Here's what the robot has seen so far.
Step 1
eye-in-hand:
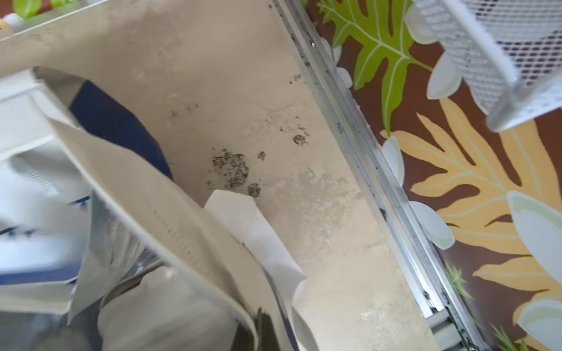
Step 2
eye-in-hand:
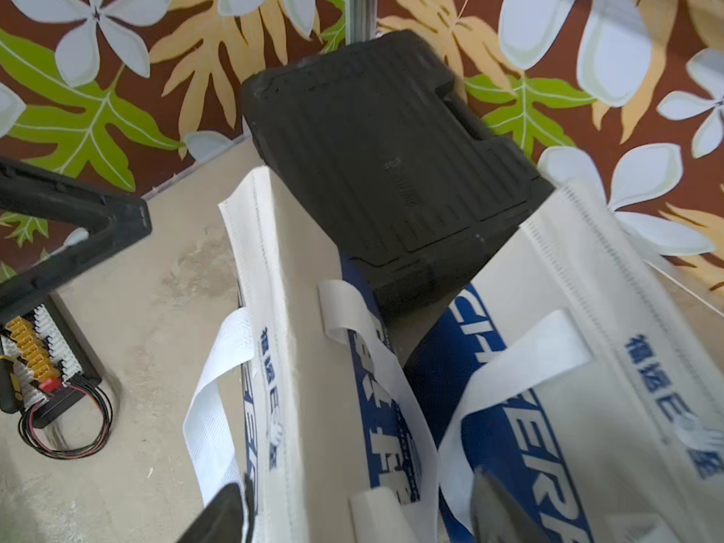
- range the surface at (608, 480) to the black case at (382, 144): 377 millimetres
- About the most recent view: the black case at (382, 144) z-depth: 455 millimetres
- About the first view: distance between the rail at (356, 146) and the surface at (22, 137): 393 millimetres
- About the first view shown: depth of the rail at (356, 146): 434 millimetres
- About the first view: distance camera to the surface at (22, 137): 132 millimetres
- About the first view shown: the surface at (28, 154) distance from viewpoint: 146 millimetres
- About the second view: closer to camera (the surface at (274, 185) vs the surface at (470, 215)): the surface at (274, 185)
